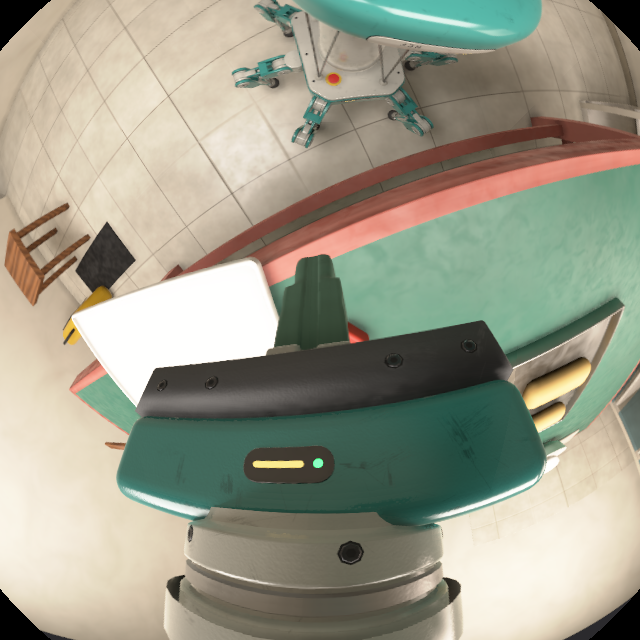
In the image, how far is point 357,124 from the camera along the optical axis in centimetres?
78.8

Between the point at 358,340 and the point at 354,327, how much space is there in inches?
0.77

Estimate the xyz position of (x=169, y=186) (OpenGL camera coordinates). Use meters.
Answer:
(-0.716, 0.635, -0.932)

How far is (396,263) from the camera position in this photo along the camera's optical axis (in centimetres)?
28.0

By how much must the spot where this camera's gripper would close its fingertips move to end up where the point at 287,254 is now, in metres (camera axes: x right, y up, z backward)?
(-0.035, 0.044, -0.127)

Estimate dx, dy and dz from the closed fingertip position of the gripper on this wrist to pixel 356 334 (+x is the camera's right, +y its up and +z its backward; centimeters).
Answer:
(4.9, -4.9, -17.5)

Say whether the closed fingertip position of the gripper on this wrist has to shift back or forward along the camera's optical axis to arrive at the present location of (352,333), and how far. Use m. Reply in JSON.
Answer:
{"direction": "forward", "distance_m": 0.171}

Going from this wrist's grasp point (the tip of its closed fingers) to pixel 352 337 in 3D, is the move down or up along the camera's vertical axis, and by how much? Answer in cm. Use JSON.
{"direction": "down", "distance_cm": 5.2}

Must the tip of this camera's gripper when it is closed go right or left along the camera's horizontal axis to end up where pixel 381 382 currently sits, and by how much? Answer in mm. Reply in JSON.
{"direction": "right", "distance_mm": 16}

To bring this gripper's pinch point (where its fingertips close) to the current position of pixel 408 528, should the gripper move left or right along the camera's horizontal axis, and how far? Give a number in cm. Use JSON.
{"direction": "right", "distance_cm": 1.8}

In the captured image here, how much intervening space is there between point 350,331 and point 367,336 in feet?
0.113

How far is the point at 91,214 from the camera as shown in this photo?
957mm

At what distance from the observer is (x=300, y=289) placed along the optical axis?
0.116m

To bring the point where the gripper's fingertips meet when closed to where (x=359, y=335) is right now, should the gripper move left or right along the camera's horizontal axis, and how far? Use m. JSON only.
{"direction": "right", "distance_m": 0.054}

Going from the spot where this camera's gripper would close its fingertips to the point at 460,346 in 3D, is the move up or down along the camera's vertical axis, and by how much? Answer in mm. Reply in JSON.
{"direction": "down", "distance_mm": 37}

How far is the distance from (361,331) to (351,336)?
26mm

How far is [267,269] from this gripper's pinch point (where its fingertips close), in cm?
15.5

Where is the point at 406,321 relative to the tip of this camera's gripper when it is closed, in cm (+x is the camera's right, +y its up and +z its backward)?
(12.2, -3.2, -18.7)

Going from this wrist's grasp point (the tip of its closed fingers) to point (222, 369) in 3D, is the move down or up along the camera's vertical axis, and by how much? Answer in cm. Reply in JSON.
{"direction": "down", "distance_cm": 4.5}

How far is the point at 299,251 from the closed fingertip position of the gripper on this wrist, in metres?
0.134
